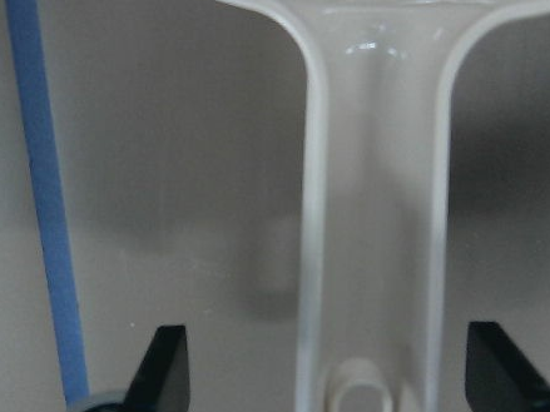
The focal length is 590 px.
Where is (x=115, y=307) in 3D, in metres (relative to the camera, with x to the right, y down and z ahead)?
(-0.058, 0.037, 0.216)

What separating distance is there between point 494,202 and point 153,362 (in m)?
0.135

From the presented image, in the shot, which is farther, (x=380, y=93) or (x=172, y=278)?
(x=172, y=278)

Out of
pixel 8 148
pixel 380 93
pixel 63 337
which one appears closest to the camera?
pixel 380 93

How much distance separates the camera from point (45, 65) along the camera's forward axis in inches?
7.49

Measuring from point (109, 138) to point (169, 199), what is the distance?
0.094 feet

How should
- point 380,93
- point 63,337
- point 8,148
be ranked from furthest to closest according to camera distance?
1. point 63,337
2. point 8,148
3. point 380,93

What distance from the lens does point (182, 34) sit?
0.614ft

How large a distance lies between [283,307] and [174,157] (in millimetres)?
67

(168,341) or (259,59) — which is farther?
(259,59)

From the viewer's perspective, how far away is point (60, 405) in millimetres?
228

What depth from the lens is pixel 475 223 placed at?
0.206 m

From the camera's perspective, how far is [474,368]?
0.452 feet

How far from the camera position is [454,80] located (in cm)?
19.1

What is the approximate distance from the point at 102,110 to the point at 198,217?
0.157 ft

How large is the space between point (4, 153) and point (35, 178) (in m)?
0.013

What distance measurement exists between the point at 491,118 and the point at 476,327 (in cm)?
8.5

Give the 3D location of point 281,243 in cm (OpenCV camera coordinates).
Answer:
(0.2, 1.3, 20.8)

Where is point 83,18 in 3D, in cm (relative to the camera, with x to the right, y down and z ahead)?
(-6.1, -6.0, 18.6)

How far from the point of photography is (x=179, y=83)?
19.2 centimetres

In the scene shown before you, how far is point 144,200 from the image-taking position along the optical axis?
0.669 ft

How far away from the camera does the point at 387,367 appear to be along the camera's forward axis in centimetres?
18.3
